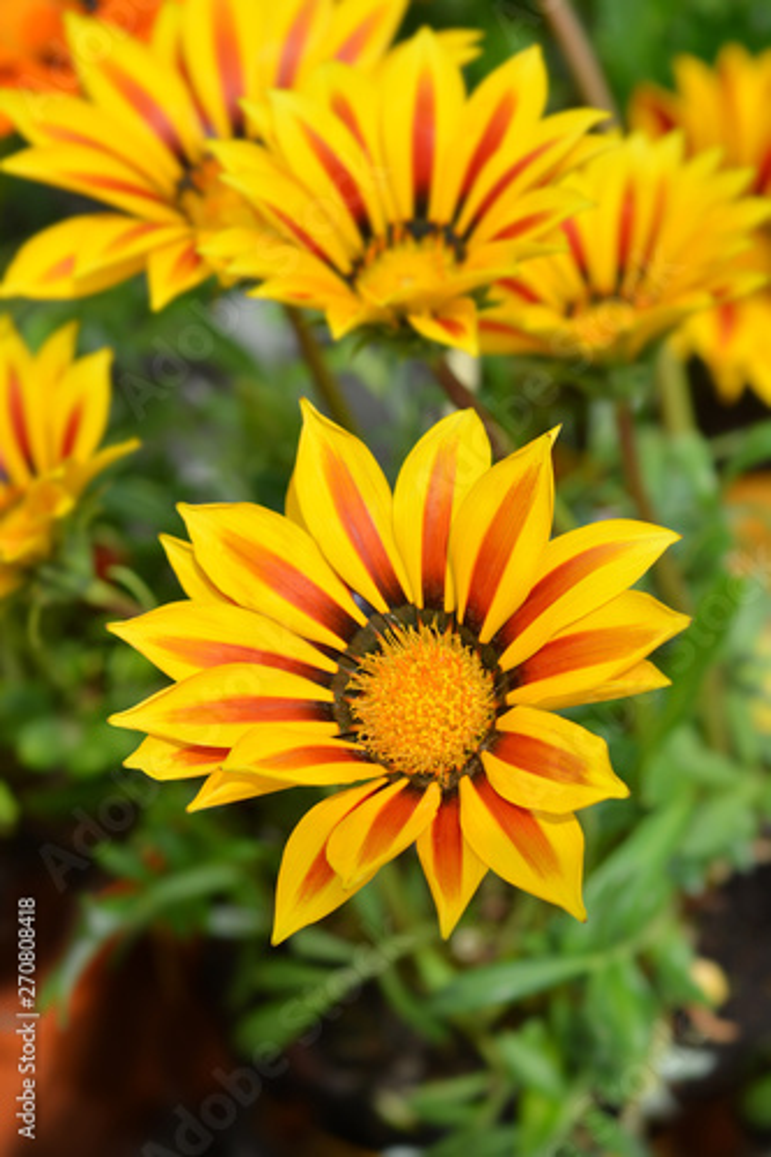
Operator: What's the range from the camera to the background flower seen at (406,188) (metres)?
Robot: 0.310 m
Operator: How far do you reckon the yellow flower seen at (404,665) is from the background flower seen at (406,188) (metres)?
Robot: 0.081 m
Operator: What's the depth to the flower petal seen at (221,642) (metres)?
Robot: 0.265 m
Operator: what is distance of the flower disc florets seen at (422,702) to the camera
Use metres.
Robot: 0.273 m
